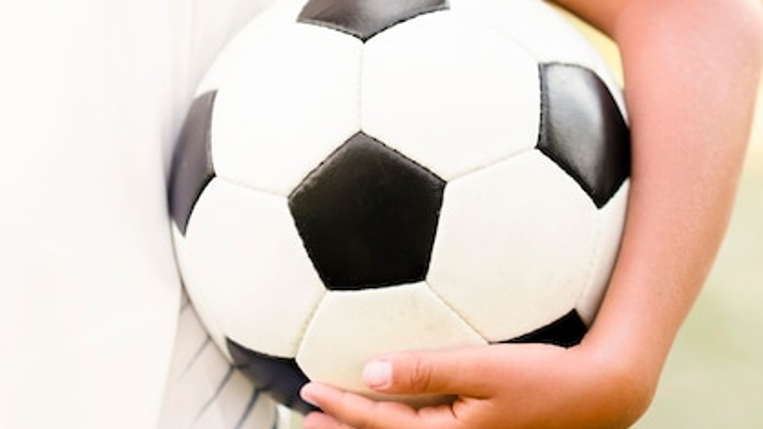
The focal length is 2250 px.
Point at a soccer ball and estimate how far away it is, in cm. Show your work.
Pixel: (398, 176)
Opposite edges: (179, 260), (621, 95)
Apparent span = √((621 − 179)² + (260 − 95)²) = 472 px
Physical span ≈ 21.0 cm
Depth = focal length × physical span / apparent span = 2250 × 21.0 / 472 = 100.1 cm
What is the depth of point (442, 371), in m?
0.97
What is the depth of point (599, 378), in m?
0.99
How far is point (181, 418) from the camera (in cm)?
100.4
